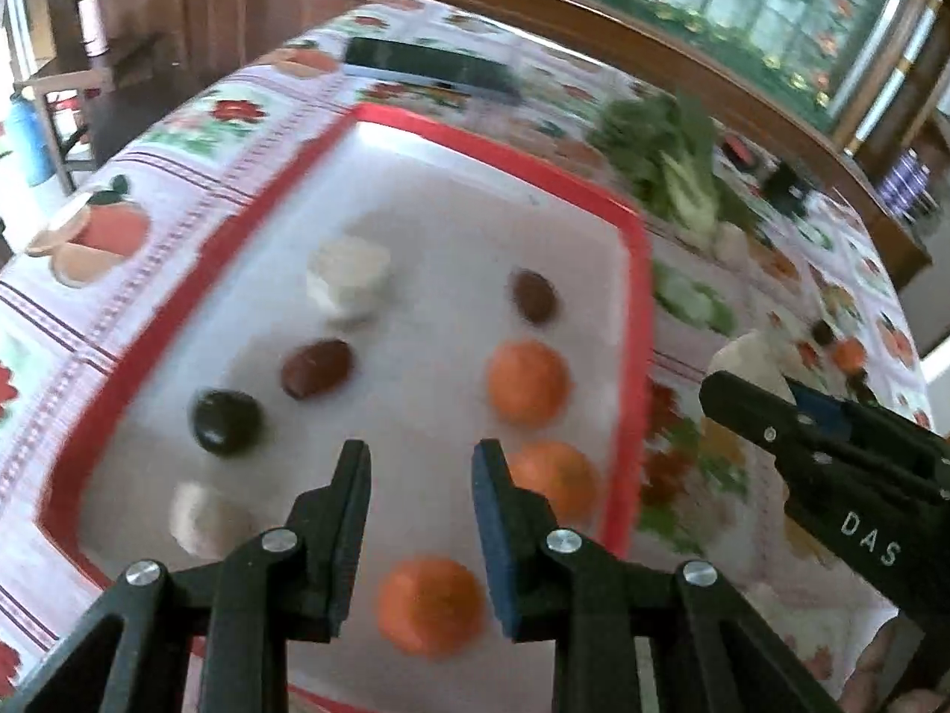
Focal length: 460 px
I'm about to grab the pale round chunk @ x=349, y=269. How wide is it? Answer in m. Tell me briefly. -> It measures about 0.034 m.
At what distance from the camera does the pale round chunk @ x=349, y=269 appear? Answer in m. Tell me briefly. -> That's 0.190 m.
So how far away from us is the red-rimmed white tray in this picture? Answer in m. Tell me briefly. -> The depth is 0.267 m.
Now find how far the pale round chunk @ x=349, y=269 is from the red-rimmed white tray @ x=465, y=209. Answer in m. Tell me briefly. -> ~0.107 m
